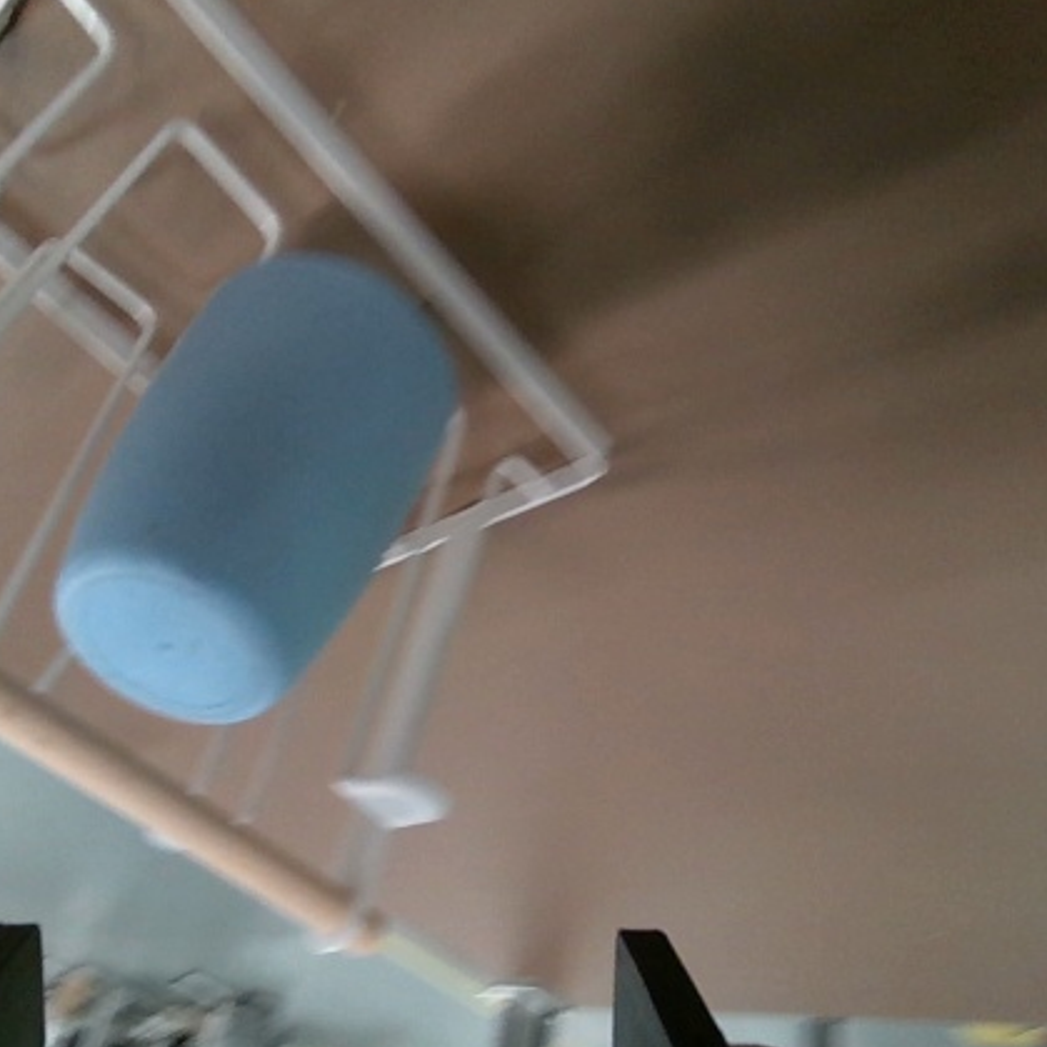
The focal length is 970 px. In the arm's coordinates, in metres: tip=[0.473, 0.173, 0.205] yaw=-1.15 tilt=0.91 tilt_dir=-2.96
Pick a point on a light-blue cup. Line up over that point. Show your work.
Light-blue cup: at (263, 478)
Spot straight below the gripper: (560, 221)
Offset right in the image ~ -0.046 m
Offset up in the image ~ 0.005 m, ignoring height (the point only appears below the landing spot because of the viewpoint)
Image right, in the arm's axes = (cos(yaw), sin(yaw)) = (cos(-1.15), sin(-1.15)) = (0.408, -0.913)
Image up, in the arm's axes = (-sin(yaw), cos(yaw)) = (0.913, 0.408)
Move = offset right * image right + offset up * image up = -0.046 * (0.408, -0.913) + 0.005 * (0.913, 0.408) = (-0.014, 0.044) m
Goal = tip + move = (0.473, 0.173) + (-0.014, 0.044) = (0.459, 0.217) m
Length of the move = sqrt((-0.014)**2 + 0.044**2) = 0.046 m
Lined up to begin with (within 0.02 m)? 0.046 >= 0.02, so no
